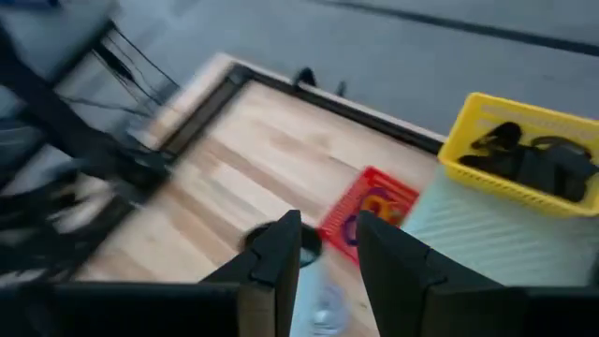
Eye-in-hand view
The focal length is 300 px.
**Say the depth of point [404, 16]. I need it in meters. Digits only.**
2.031

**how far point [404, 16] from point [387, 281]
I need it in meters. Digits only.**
2.327

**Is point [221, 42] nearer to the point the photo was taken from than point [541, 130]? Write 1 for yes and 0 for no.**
0

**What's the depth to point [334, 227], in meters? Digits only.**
0.525

